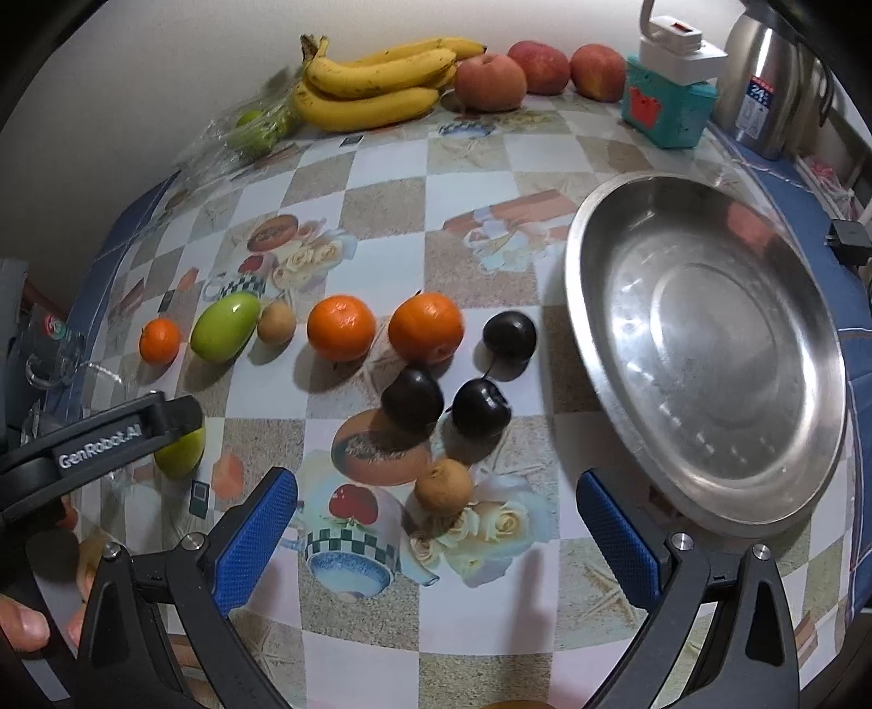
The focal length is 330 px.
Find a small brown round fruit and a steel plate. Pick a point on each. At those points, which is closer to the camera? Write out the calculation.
Small brown round fruit: at (443, 491), depth ≈ 13.2 cm
Steel plate: at (703, 328), depth ≈ 15.4 cm
Compare the depths: 13.2 < 15.4
Closer: small brown round fruit
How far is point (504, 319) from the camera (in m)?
0.157
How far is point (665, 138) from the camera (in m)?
0.200
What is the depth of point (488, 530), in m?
0.142
